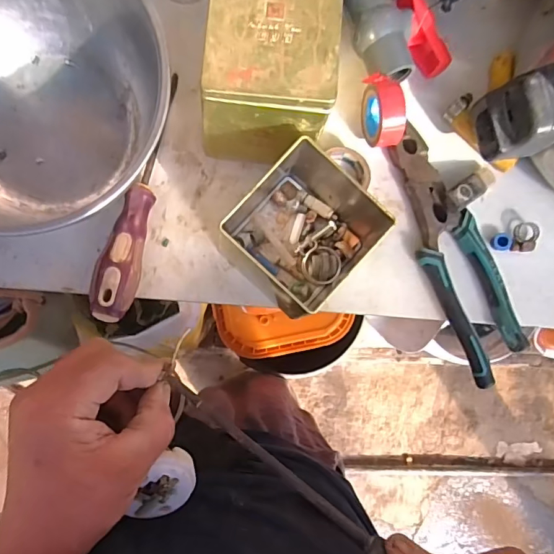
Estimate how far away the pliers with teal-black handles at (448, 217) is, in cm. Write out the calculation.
Endpoints: (411, 125), (483, 388)
Actual span ~ 21.6 cm
Apparent span = sqrt((483 - 411)**2 + (388 - 125)**2) = 273 px
Focal length ~ 470 px
Depth = focal length * actual span / apparent span = 470 * 21.6 / 273 = 37.2 cm
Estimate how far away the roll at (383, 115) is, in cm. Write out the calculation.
Endpoints: (383, 75), (383, 148)
Actual span ~ 5.6 cm
Apparent span = 148 - 75 = 73 px
Depth = focal length * actual span / apparent span = 470 * 5.6 / 73 = 36.1 cm
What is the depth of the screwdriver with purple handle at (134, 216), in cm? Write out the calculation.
Endpoints: (164, 122), (113, 323)
Actual span ~ 15.8 cm
Apparent span = sqrt((164 - 113)**2 + (323 - 122)**2) = 207 px
Depth = focal length * actual span / apparent span = 470 * 15.8 / 207 = 35.9 cm
